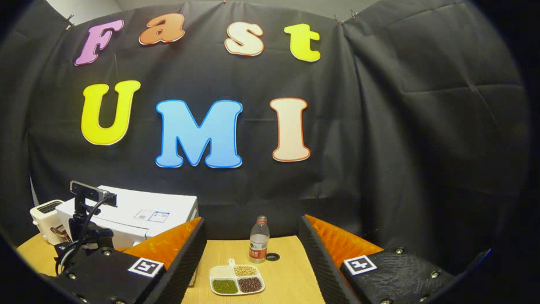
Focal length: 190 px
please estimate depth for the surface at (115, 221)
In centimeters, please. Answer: About 30.9 centimeters.
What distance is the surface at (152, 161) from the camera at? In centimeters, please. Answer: About 59.9 centimeters.
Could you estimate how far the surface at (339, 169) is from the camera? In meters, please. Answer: About 0.776 meters.
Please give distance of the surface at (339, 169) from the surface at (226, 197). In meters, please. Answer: About 0.495 meters.
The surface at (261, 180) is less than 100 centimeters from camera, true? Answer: Yes.
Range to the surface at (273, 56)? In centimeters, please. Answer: About 71.3 centimeters.
